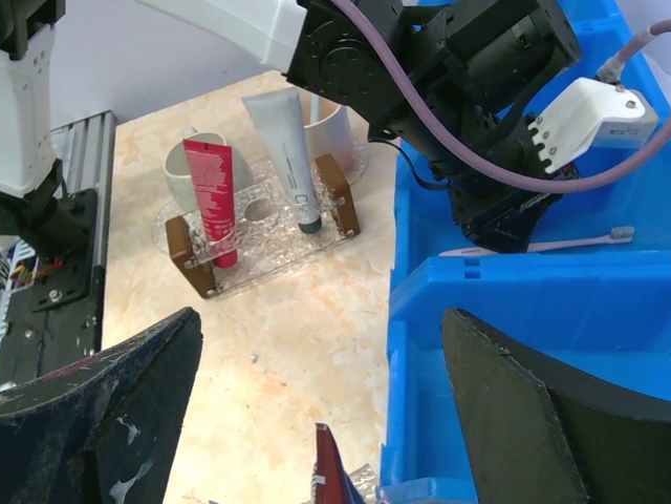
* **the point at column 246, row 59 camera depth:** 80.0 centimeters
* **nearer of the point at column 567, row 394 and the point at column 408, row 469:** the point at column 567, row 394
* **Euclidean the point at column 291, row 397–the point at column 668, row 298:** 30.4 centimeters
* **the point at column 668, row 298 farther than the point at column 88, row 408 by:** 22.8 centimeters
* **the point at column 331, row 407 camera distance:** 39.8 centimeters
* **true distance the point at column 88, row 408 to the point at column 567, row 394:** 8.3 centimeters
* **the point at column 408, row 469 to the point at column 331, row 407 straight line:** 10.2 centimeters
